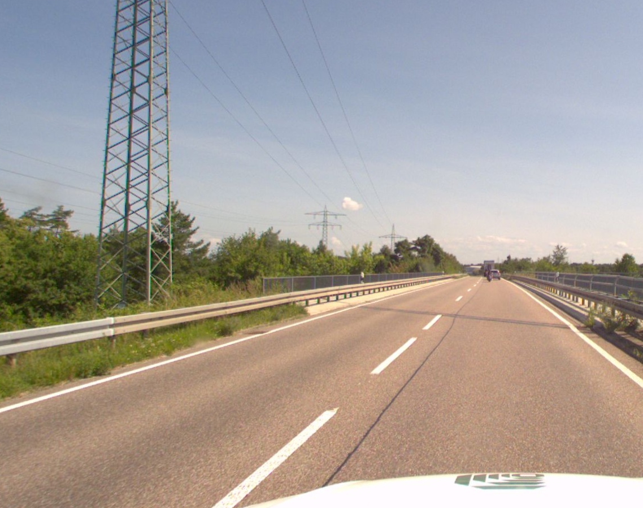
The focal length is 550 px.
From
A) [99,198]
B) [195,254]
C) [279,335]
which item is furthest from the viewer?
[195,254]

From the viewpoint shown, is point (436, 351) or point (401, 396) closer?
point (401, 396)

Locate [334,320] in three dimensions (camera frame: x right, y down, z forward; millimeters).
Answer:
(586, 2080, 18108)

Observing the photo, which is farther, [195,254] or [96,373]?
[195,254]

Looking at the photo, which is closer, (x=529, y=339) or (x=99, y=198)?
(x=529, y=339)

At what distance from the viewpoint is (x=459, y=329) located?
543 inches

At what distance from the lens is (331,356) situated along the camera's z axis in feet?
34.5

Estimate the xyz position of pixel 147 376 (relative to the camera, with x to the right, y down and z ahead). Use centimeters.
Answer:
(-249, 189, 974)

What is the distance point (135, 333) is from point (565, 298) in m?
19.2

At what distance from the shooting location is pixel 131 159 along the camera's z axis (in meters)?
41.8

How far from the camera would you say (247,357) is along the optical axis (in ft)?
35.6

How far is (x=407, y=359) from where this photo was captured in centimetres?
972

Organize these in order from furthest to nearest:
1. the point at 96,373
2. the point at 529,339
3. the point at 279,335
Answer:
the point at 279,335
the point at 529,339
the point at 96,373

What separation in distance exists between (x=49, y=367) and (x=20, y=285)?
127 feet

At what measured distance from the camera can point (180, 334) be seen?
13.3 metres

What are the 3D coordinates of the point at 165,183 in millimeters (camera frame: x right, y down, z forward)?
(-9395, -4532, 41270)

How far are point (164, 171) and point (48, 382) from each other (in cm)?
3359

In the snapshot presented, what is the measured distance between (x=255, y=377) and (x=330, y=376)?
3.85 ft

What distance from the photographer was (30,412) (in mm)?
7721

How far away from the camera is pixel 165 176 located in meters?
41.3

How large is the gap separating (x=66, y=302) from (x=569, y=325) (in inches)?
1579

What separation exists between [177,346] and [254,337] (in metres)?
3.02

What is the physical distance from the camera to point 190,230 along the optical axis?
63.1 metres
